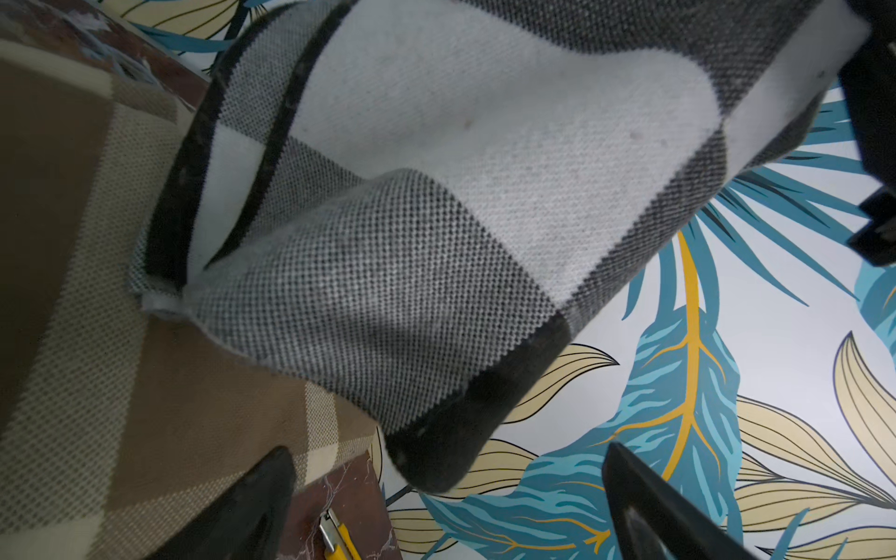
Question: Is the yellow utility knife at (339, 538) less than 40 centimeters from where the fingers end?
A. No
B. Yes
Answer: B. Yes

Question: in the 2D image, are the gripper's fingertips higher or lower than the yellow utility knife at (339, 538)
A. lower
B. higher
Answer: B. higher

